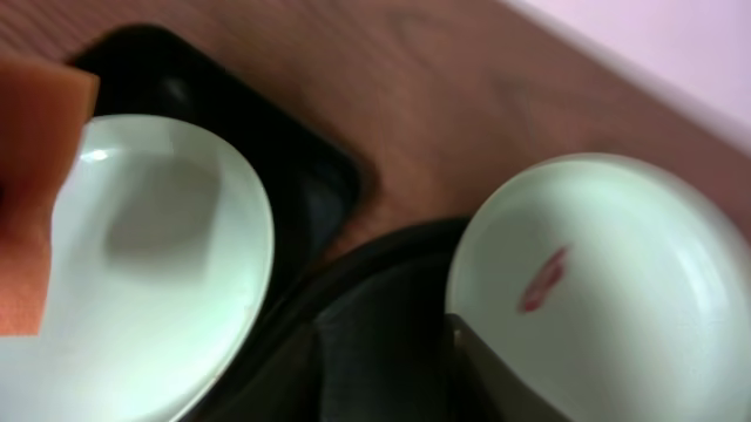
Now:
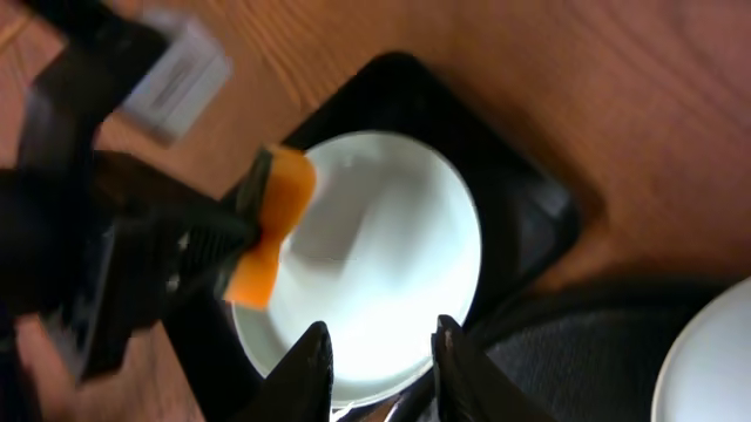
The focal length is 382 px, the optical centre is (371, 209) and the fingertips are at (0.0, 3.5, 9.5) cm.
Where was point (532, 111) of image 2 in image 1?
[302, 98]
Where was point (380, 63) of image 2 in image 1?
[123, 36]
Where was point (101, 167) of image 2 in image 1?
out of view
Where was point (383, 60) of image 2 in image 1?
[128, 32]
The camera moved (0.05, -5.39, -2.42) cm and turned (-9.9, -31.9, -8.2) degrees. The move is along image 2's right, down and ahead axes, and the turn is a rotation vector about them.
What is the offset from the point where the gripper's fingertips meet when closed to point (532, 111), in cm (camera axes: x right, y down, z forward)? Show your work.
In image 1: (302, 98)
Lens distortion: small
Without the rotation = (302, 98) rotated by (9.9, 31.9, 8.2) degrees = (551, 16)
Parallax in y = 16 − 111 = -95 px
Pixels from centre = 16 − 209 = -193 px
Depth = (focal length × move down − pixels from centre × move ahead) / parallax = (382 × (-5.39) − (-193) × (-2.42)) / (-95) = (-2058.98 − 467.06) / (-95) = -2526.04 / (-95) = 26.6 cm
Right of the camera = (x − centre x) × depth / focal length = (532 − 371) × 26.6 / 382 = 11.2 cm
Down from the camera = (y − centre y) × depth / focal length = (111 − 209) × 26.6 / 382 = -6.8 cm
Offset = (right, down, depth) − fingertips = (11.2, -6.8, 26.6) − (0.0, 3.5, 9.5) = (11.2, -10.3, 17.1) cm
Between the fingers? no
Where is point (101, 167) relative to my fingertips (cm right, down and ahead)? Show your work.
In image 1: out of view, so can't triangulate
Estimated depth ≈ 15.6 cm
Right of the camera ≈ -11.2 cm
Down from the camera ≈ -1.8 cm
Offset = (right, down, depth) − fingertips = (-11.2, -1.8, 15.6) − (0.0, 3.5, 9.5) = (-11.2, -5.3, 6.1) cm
Between the fingers? no
